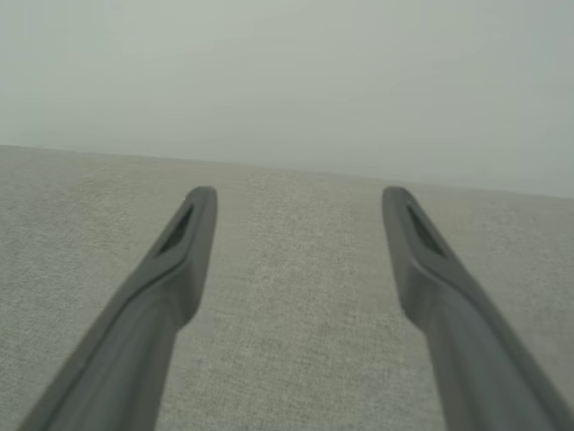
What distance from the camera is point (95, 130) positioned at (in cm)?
74.8

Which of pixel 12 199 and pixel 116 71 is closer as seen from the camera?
pixel 12 199

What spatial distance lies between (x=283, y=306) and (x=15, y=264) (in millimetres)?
211

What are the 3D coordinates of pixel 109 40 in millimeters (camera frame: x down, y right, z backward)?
(-281, -287, -647)

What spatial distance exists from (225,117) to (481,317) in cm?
63.1

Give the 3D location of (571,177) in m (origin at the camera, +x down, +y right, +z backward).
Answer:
(-0.053, 0.398, -0.567)

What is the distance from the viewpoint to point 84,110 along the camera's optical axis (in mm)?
730

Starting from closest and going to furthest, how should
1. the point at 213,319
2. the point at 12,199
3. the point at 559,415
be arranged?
the point at 559,415 → the point at 213,319 → the point at 12,199

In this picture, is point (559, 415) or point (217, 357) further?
point (217, 357)

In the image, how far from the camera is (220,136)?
2.236 ft

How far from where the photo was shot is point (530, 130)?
551 millimetres

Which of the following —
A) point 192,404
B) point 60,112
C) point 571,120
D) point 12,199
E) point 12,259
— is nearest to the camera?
point 192,404

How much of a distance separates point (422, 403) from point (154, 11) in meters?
0.620

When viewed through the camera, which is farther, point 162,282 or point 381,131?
point 381,131

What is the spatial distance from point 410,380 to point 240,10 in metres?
0.527

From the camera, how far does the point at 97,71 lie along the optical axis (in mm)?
683

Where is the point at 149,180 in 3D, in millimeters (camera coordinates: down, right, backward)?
(-38, -147, -446)

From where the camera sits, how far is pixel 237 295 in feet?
0.942

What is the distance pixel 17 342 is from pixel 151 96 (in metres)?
0.504

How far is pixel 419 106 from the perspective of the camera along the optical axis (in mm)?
574

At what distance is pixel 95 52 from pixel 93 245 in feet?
1.529

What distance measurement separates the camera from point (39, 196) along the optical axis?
416 mm

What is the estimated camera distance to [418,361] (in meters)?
0.240
